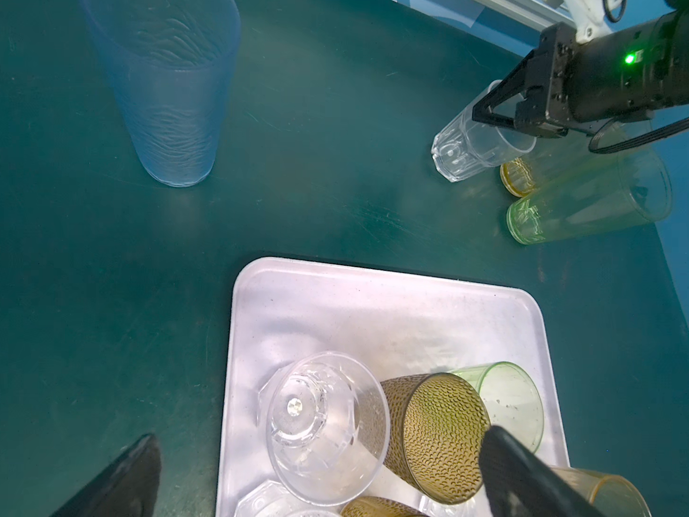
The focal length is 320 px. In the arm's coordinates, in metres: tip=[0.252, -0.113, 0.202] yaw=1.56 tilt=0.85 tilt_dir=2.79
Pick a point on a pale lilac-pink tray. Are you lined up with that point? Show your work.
Pale lilac-pink tray: pixel (362, 304)
Where the gripper would land, going straight down: (234, 402)
Offset right in the picture ≈ 0.120 m
Offset up in the picture ≈ 0.080 m
Picture right, in the arm's axes = (cos(yaw), sin(yaw)) = (cos(1.56), sin(1.56)) = (0.011, 1.000)
Picture up, in the arm's axes = (-sin(yaw), cos(yaw)) = (-1.000, 0.011)
Move = offset right * picture right + offset up * picture up = 0.120 * (0.011, 1.000) + 0.080 * (-1.000, 0.011) = (-0.079, 0.121) m
New position = tip + move = (0.252, -0.113) + (-0.079, 0.121) = (0.173, 0.008) m
Distance to move = sqrt((-0.079)^2 + 0.121^2) = 0.145 m
Lined up (within 0.02 m)? 0.145 >= 0.02, so no
